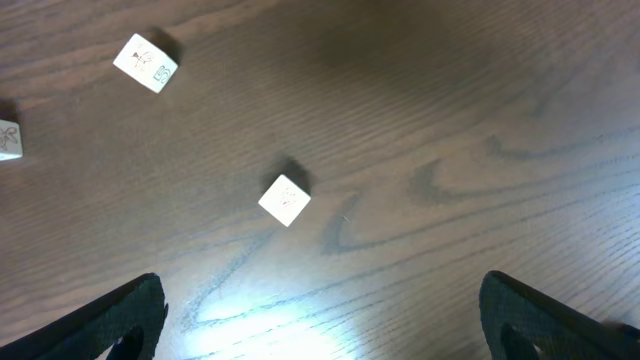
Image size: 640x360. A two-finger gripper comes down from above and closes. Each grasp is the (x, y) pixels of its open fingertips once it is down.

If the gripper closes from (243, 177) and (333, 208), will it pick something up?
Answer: Yes

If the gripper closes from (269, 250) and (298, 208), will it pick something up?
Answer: No

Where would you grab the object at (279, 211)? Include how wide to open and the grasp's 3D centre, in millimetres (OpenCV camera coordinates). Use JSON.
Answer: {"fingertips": [[262, 179], [309, 218]], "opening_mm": 52, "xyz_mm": [-26, 18, 278]}

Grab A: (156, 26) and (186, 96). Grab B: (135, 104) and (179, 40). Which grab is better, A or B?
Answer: B

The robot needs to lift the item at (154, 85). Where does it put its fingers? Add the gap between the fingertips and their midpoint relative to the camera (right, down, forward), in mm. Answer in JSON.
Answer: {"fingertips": [[113, 90], [187, 42]], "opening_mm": 75, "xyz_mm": [-142, -96, 276]}

